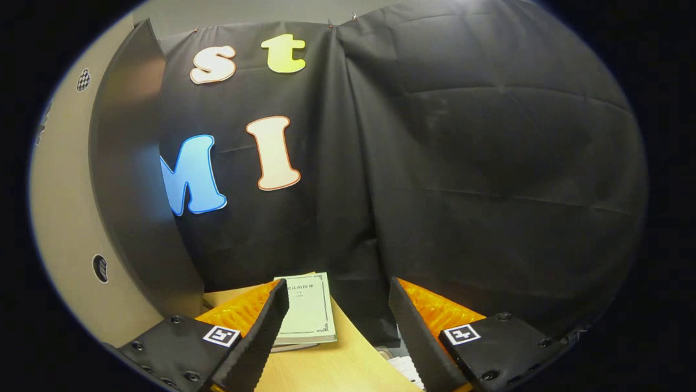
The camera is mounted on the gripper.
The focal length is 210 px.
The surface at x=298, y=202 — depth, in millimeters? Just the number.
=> 793
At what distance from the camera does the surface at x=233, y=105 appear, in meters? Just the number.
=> 0.626
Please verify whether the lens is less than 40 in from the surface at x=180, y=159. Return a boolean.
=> True
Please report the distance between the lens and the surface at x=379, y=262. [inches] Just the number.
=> 30.8
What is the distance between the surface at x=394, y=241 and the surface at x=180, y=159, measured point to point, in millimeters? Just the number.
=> 831
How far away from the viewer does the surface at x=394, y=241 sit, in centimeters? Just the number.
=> 72.5
